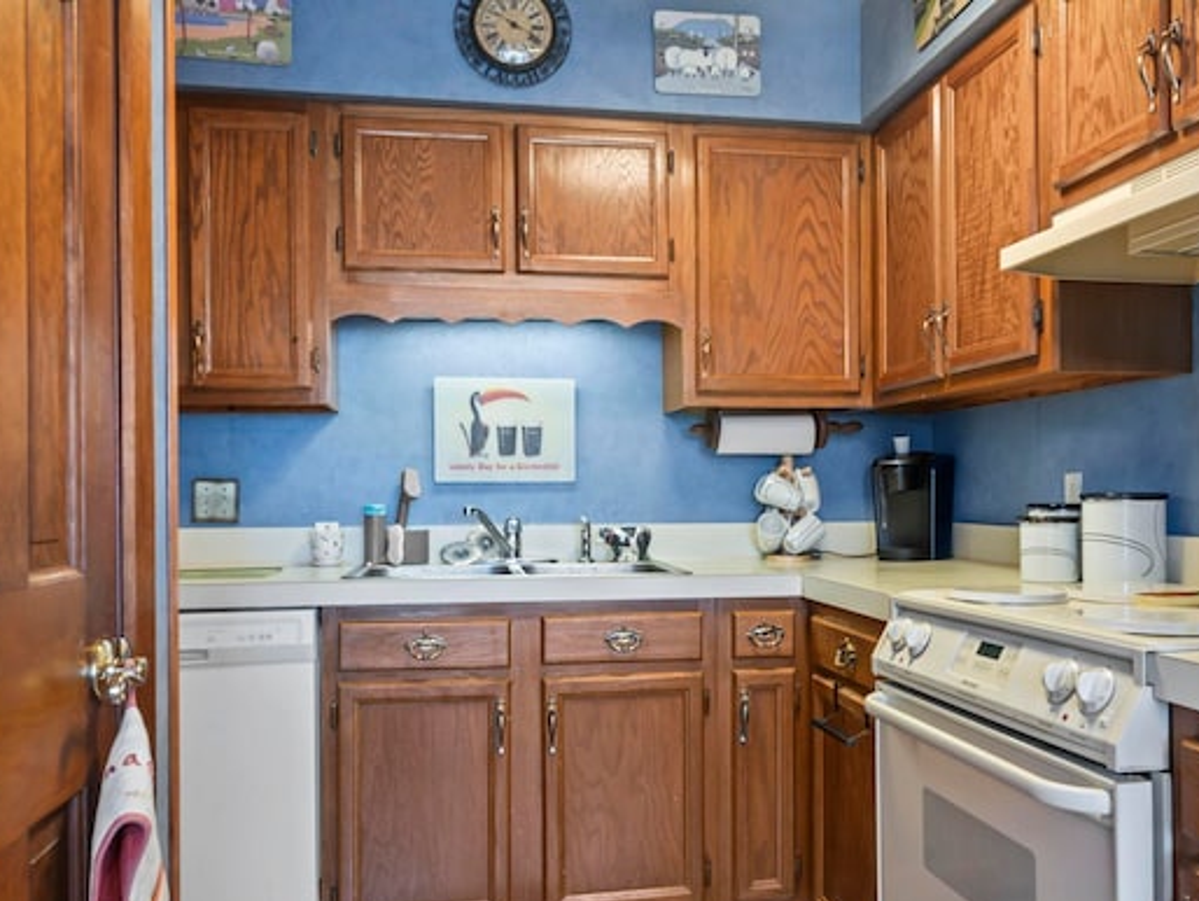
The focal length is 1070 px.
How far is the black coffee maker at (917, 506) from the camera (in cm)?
301.0
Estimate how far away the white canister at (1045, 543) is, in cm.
228.9
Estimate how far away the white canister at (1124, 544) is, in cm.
212.1
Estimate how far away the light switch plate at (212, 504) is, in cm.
293.6
